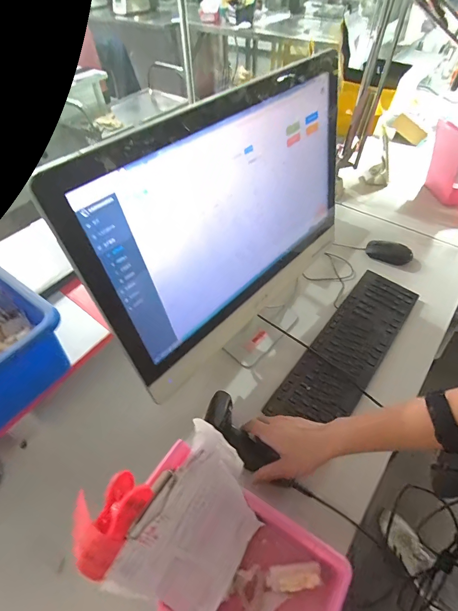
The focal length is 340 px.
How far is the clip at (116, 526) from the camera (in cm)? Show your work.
Edge pixels: (132, 473), (76, 567)
True size ≈ 9.5 cm
Apparent size = √((132 − 76)² + (567 − 473)²) = 109 px
Distance = focal length × true size / apparent size = 340 × 9.5 / 109 = 29.6 cm
